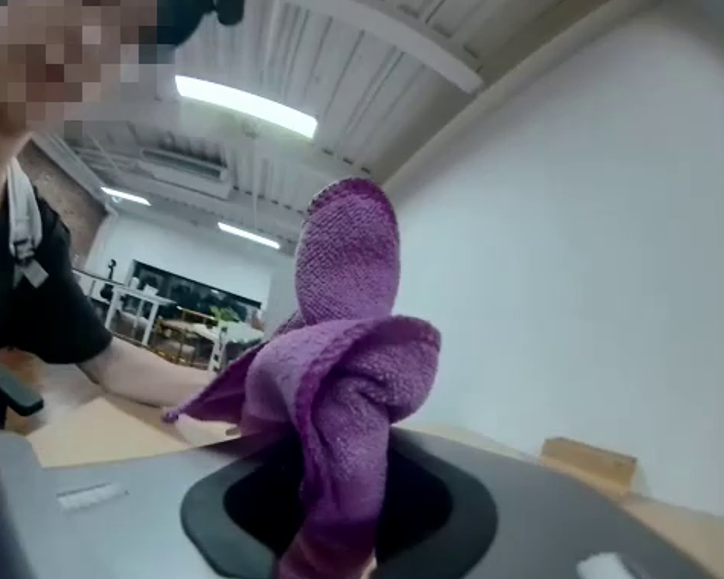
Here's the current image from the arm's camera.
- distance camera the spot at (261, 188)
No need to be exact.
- 3.4 m
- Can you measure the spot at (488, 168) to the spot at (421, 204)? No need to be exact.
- 0.6 m
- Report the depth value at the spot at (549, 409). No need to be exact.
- 0.5 m
